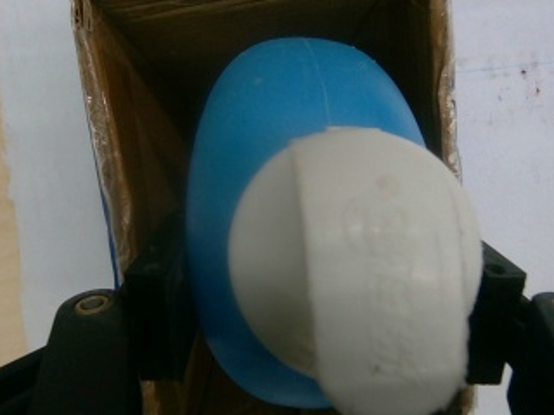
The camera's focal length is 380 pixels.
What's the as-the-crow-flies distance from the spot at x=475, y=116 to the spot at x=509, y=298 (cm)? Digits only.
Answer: 23.4
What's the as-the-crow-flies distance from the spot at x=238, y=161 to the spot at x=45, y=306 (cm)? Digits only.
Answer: 27.1
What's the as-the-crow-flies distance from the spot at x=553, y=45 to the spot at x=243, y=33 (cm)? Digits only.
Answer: 25.2
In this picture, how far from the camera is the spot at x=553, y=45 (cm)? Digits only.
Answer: 27.2
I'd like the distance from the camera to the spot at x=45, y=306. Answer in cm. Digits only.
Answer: 27.3
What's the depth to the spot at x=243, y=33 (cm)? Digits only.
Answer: 14.2
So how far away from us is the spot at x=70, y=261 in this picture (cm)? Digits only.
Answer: 27.1
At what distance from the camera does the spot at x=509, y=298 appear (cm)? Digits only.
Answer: 7.5
